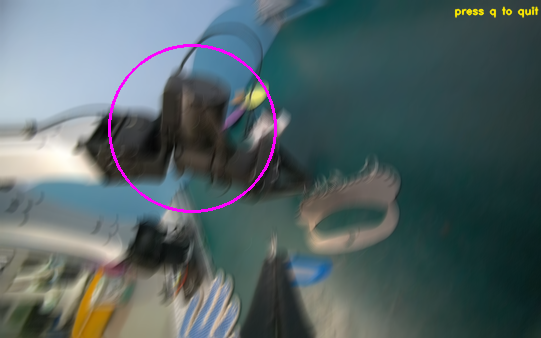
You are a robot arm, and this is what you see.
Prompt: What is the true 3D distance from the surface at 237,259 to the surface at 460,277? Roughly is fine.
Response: about 0.32 m

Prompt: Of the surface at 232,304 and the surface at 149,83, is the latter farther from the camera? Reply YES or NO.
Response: YES

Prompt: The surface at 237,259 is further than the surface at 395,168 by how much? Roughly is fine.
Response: about 0.12 m

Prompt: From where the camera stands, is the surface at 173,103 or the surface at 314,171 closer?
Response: the surface at 173,103

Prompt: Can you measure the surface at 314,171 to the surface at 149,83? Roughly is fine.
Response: about 0.59 m

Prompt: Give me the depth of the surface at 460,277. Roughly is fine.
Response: about 0.17 m

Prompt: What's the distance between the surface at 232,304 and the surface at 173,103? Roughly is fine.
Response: about 0.32 m

